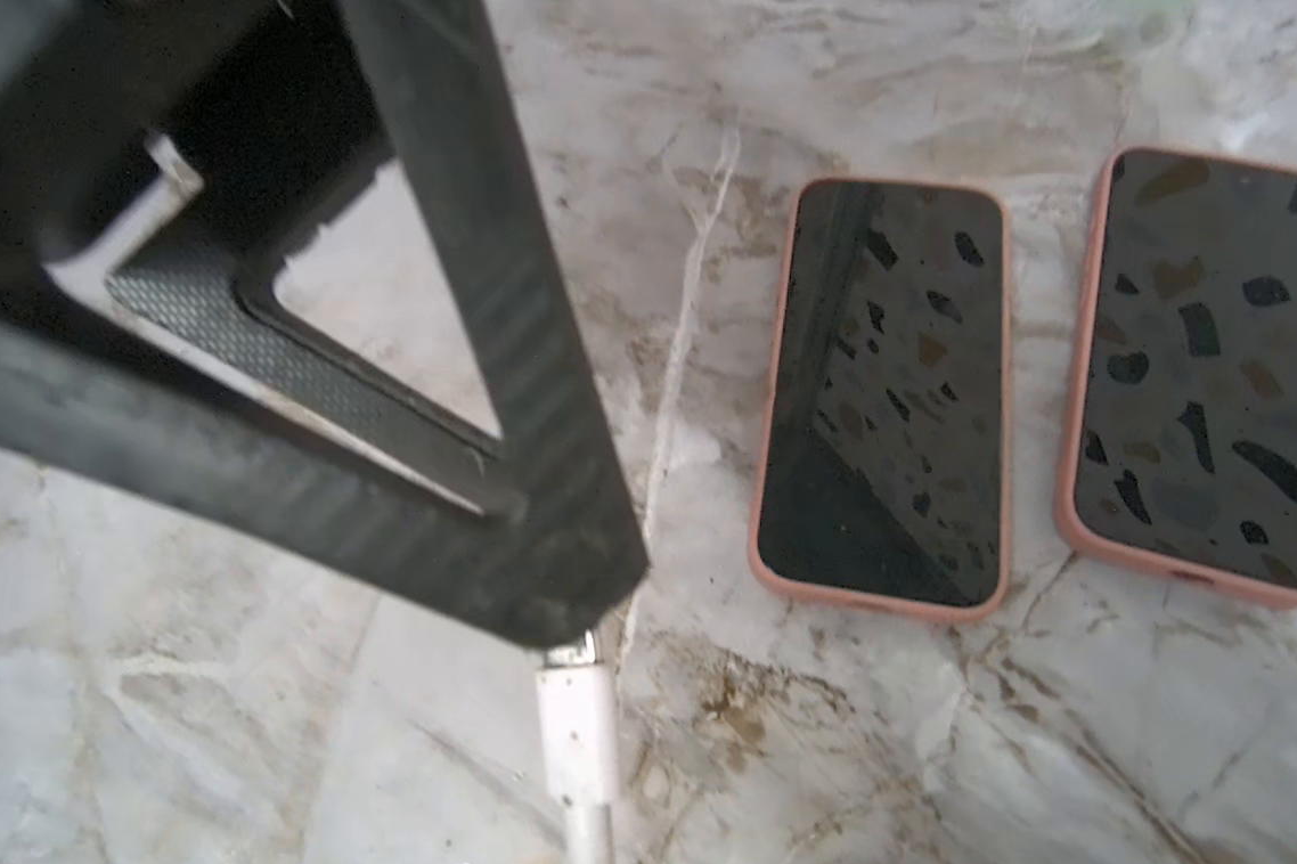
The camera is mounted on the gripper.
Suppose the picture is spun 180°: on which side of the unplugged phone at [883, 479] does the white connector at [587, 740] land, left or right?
right
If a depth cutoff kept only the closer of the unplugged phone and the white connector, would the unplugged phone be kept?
no
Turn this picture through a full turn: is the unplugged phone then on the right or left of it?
right
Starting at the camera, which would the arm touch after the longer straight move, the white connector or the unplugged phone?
the unplugged phone
